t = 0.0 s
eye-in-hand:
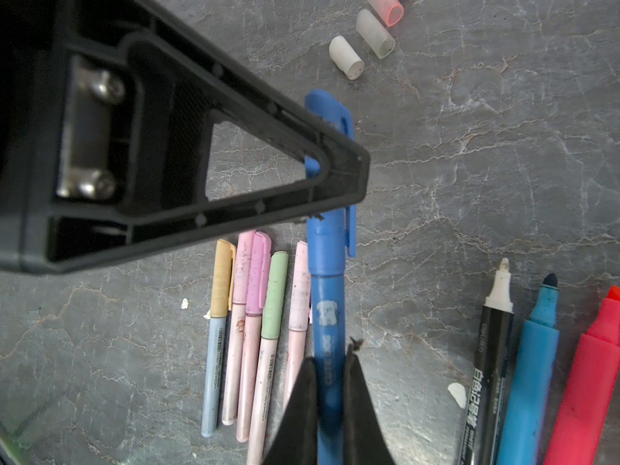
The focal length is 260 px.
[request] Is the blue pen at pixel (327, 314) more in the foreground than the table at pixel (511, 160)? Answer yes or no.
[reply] yes
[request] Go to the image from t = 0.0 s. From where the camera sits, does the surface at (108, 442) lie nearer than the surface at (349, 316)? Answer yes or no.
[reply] no
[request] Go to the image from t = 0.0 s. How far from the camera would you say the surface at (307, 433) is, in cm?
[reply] 6.5 cm
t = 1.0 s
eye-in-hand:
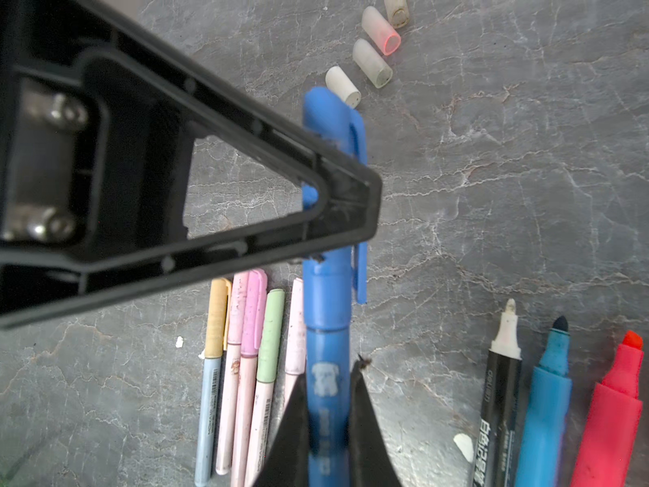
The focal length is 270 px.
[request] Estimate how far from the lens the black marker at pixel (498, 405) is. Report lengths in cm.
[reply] 13.7 cm
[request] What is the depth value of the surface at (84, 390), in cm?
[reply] 27.3 cm
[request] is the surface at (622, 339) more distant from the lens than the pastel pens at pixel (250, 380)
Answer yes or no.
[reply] no
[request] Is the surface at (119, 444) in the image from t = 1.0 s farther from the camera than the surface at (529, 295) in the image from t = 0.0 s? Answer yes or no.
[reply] yes
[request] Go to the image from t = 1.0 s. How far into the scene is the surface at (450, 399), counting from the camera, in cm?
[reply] 15.6 cm
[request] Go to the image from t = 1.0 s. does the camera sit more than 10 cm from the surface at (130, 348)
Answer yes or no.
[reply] yes
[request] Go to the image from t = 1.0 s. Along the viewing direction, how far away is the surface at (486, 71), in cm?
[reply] 17.9 cm
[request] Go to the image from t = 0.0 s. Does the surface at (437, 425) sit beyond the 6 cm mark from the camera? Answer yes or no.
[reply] yes
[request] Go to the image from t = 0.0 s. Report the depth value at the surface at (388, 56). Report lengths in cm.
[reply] 19.9 cm
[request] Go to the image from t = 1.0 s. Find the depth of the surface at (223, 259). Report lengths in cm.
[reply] 6.5 cm
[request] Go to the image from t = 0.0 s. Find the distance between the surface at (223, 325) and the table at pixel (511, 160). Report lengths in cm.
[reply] 22.9 cm
